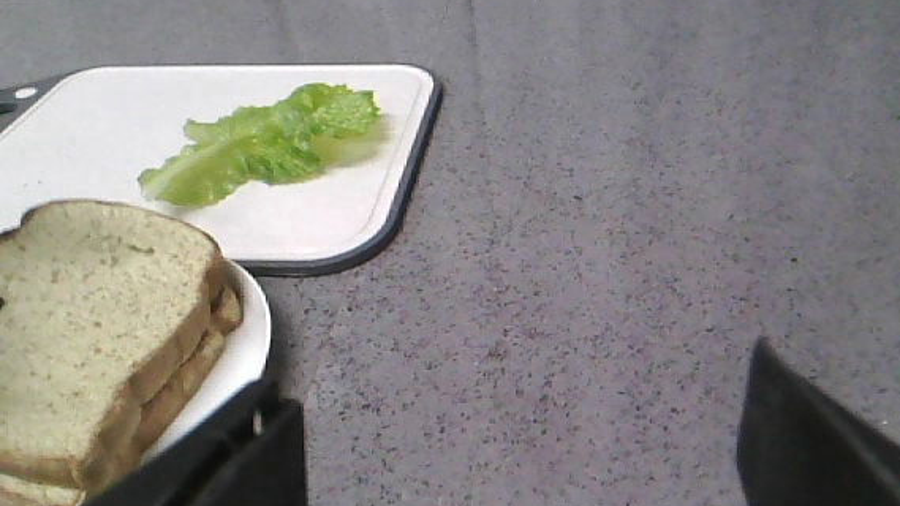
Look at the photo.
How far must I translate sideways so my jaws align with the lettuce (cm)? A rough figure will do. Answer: Roughly 15 cm left.
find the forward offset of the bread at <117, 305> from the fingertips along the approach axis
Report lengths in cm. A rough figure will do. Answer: Still 21 cm.
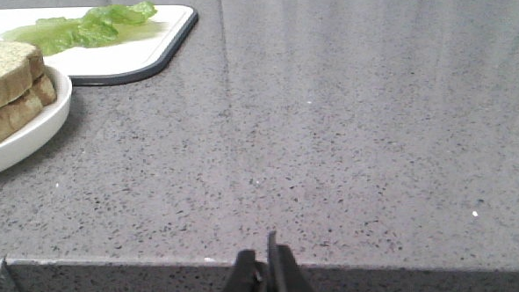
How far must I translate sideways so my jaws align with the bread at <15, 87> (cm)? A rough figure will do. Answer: Roughly 17 cm left.
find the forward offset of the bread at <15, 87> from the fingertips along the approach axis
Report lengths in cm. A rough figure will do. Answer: Still 19 cm.
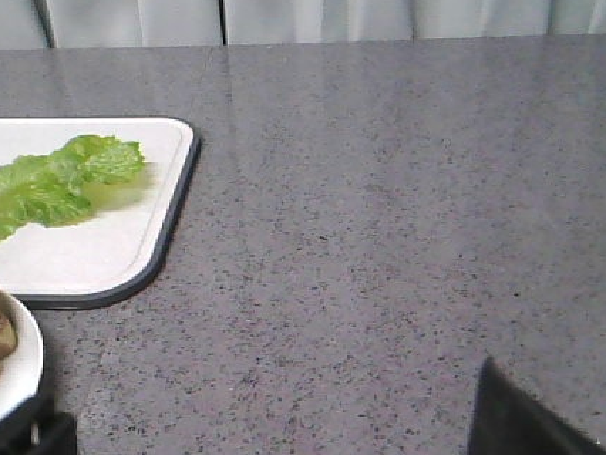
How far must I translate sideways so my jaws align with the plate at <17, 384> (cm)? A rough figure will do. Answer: Roughly 13 cm left.
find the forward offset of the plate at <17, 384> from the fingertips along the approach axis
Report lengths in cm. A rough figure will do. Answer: Still 22 cm.
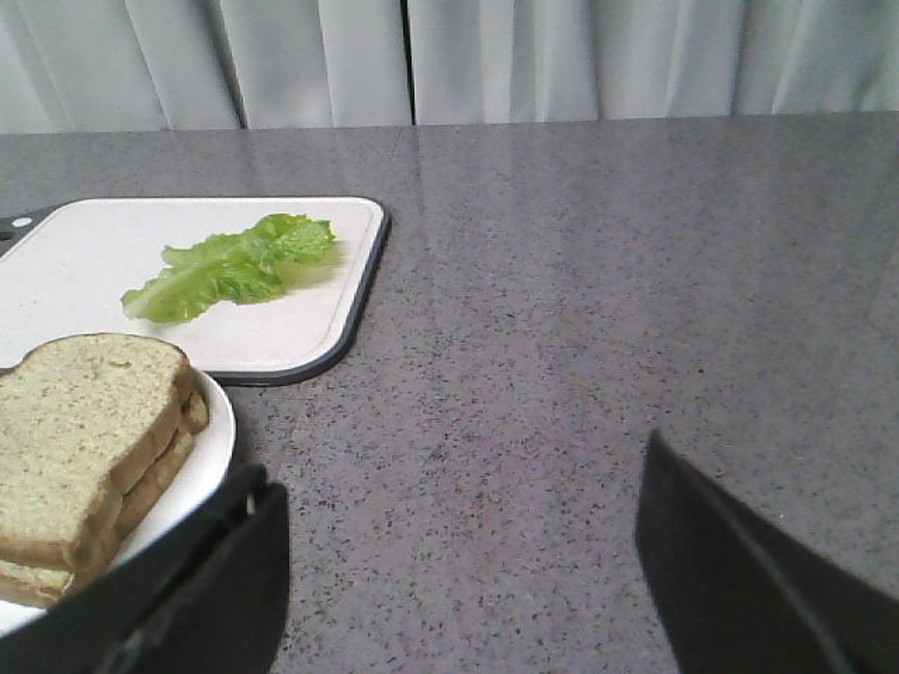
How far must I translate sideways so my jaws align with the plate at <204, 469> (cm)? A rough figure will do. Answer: Roughly 13 cm left.
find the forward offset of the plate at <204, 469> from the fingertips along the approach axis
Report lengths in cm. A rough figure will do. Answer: Still 21 cm.
